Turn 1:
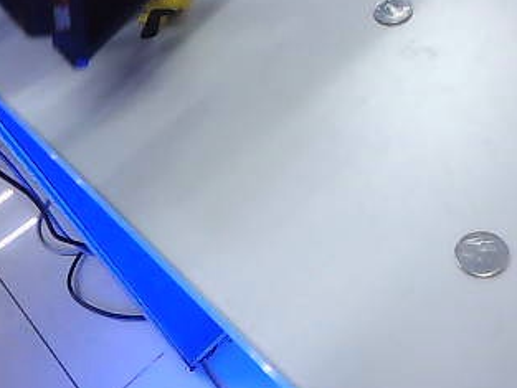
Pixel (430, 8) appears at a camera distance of 0.353 metres.
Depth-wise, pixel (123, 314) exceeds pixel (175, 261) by 0.961 metres.
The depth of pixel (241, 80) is 0.358 metres.
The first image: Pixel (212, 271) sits 0.301 metres from the camera.
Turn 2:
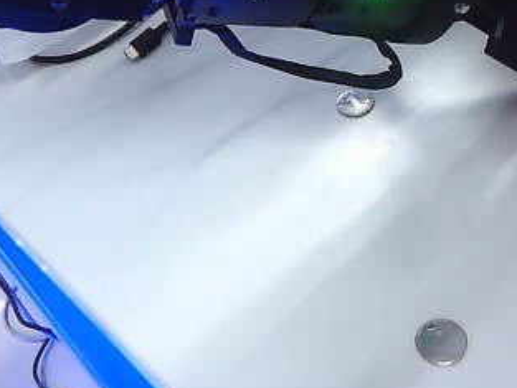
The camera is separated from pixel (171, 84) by 0.417 metres.
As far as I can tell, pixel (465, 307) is 0.288 metres from the camera.
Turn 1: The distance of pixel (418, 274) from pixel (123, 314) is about 1.046 metres.
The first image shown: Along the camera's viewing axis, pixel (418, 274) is 0.278 metres out.
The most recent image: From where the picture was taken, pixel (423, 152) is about 0.344 metres away.
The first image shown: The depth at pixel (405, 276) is 0.278 metres.
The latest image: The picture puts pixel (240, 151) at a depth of 0.371 metres.
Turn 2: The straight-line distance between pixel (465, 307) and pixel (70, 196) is 0.199 metres.
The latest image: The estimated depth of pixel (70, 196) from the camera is 0.377 metres.
